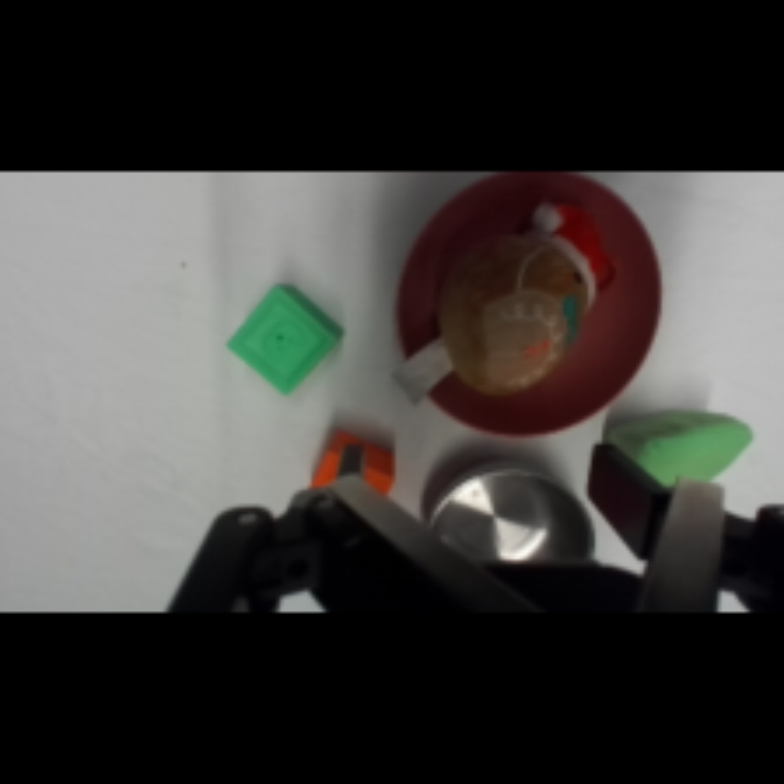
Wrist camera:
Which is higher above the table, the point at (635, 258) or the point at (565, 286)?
Of the point at (635, 258) and the point at (565, 286), the point at (565, 286) is higher.
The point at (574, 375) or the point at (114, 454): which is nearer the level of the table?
The one that's lower is the point at (114, 454).
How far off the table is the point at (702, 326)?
Measured up from the table, the point at (702, 326) is at 0.0 centimetres.
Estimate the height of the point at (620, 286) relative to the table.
Measured up from the table, the point at (620, 286) is at 2.1 centimetres.
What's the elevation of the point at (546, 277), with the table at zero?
Relative to the table, the height of the point at (546, 277) is 8.0 centimetres.
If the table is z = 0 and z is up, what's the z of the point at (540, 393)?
Measured up from the table, the point at (540, 393) is at 2.5 centimetres.
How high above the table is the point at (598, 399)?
The point at (598, 399) is 4.8 centimetres above the table.
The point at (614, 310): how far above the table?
The point at (614, 310) is 2.0 centimetres above the table.
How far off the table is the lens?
The lens's height over the table is 34.7 centimetres.
